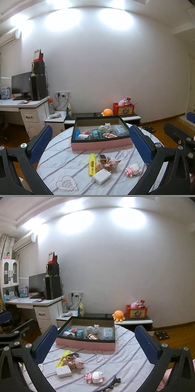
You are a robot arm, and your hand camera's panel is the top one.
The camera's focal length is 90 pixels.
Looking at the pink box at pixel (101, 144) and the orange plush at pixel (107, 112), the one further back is the orange plush.
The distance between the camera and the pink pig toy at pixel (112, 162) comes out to 241 mm.
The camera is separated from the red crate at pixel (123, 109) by 1428 mm.
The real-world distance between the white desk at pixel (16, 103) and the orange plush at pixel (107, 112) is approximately 1391 mm.
